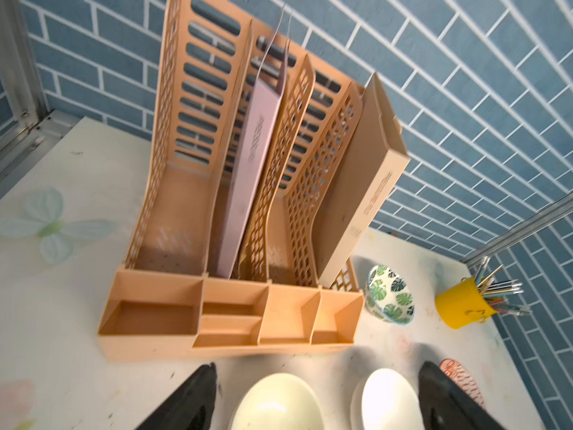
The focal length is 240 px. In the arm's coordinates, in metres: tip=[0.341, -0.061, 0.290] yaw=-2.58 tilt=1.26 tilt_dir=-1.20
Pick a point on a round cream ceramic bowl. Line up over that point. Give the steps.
Round cream ceramic bowl: pixel (279, 405)
Where the gripper would land: (195, 425)
Gap right in the image ≈ 0.100 m
Gap up in the image ≈ 0.024 m
Image right, in the arm's axes = (cos(yaw), sin(yaw)) = (cos(-2.58), sin(-2.58)) = (-0.846, -0.533)
Image up, in the arm's axes = (-sin(yaw), cos(yaw)) = (0.533, -0.846)
Move = gap right * image right + gap up * image up = 0.100 * (-0.846, -0.533) + 0.024 * (0.533, -0.846) = (-0.072, -0.074) m
Goal = tip + move = (0.341, -0.061) + (-0.072, -0.074) = (0.269, -0.135) m
Distance to move = sqrt((-0.072)^2 + (-0.074)^2) = 0.103 m
Already lined up (within 0.02 m)? 0.103 >= 0.02, so no
